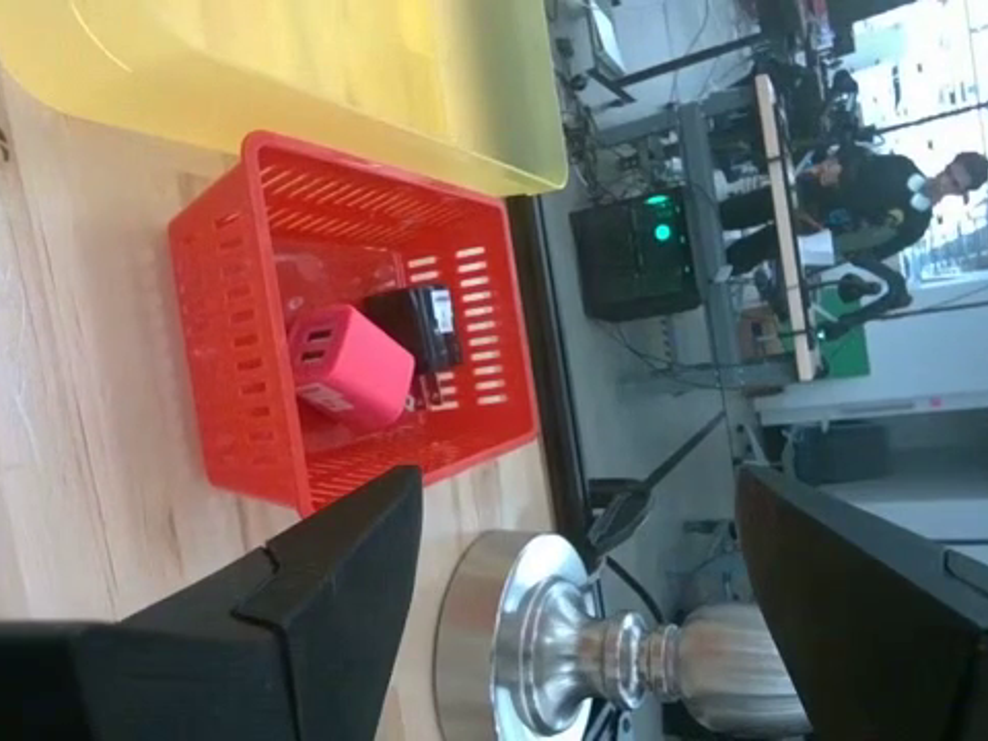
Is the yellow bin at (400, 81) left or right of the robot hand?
left

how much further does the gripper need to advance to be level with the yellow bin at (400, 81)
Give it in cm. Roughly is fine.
29

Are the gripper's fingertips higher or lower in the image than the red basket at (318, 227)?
Lower.

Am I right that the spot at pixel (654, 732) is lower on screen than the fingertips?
Yes.

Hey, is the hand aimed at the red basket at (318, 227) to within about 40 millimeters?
No.

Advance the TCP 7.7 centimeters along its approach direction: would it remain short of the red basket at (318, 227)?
Yes.

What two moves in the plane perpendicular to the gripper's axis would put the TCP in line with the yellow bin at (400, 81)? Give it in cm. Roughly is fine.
left 7 and up 8

